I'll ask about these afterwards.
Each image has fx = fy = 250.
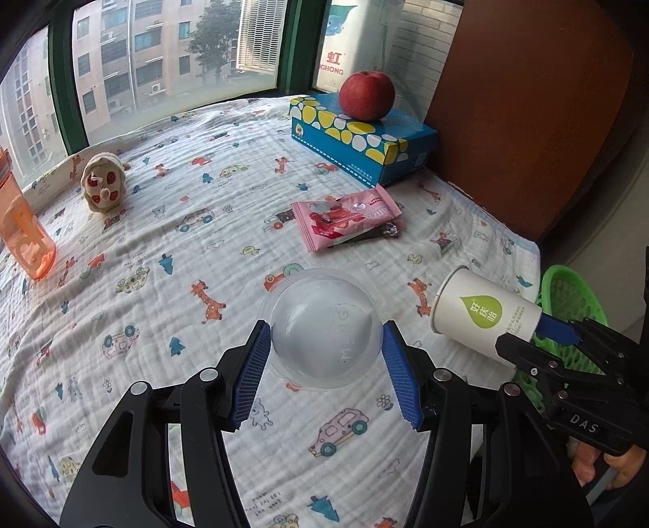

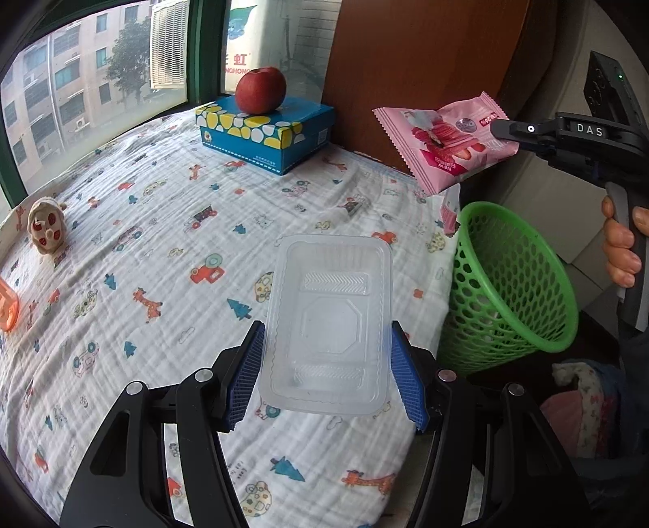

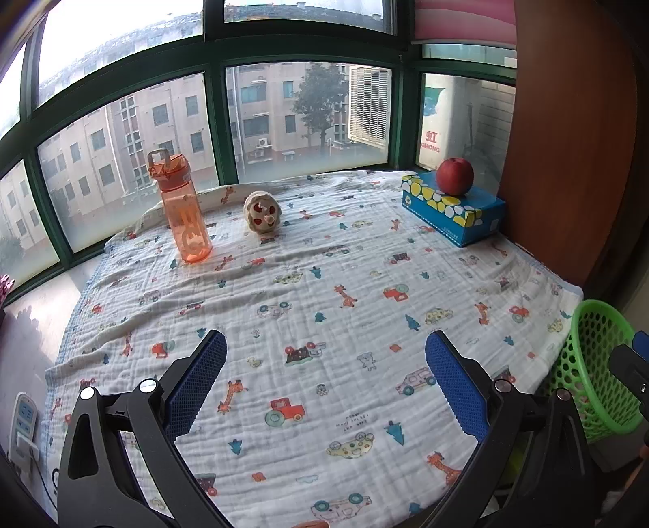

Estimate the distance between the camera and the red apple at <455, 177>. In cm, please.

44.6

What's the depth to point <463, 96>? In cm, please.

78.2

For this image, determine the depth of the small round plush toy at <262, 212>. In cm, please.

49.7

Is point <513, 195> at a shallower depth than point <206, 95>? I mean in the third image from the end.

Yep.

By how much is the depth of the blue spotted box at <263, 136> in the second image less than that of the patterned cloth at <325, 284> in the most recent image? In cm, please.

7.0

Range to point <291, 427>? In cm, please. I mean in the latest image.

22.4

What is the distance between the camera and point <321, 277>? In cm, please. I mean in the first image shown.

13.6

